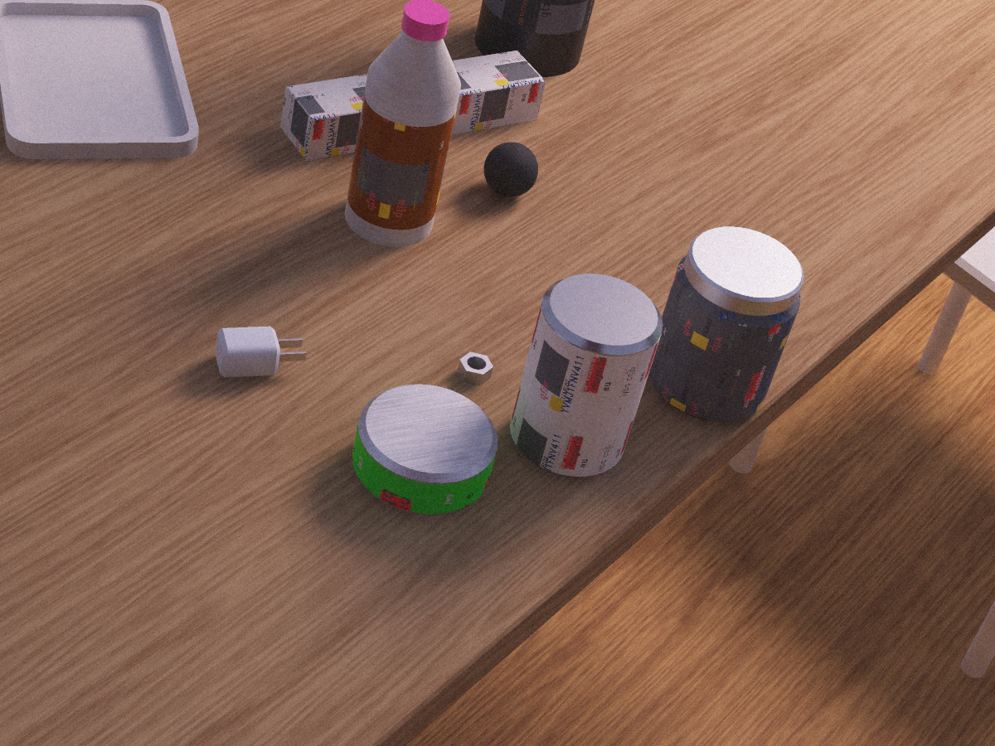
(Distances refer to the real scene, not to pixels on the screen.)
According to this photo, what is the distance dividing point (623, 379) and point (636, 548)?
44.07 inches

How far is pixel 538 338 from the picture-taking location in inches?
44.28

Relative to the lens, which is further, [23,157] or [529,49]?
[529,49]

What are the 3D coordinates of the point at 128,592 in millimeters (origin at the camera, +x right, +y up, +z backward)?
(-203, -121, -1036)

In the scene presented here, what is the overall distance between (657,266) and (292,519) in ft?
1.244

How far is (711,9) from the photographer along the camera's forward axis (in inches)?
64.74

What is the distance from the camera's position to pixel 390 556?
1.092m

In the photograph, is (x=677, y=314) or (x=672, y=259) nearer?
(x=677, y=314)

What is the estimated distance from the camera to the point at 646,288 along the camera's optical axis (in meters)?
1.328

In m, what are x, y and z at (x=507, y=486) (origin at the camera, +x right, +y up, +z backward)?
(0.006, -0.069, -1.153)

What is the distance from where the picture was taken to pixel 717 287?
1.167 metres

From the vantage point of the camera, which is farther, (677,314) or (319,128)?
(319,128)

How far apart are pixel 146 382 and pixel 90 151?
0.764 ft

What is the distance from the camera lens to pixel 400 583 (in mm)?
1077

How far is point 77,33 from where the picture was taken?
1429 mm

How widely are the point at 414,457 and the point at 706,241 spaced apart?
0.244 meters

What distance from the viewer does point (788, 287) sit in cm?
117.9
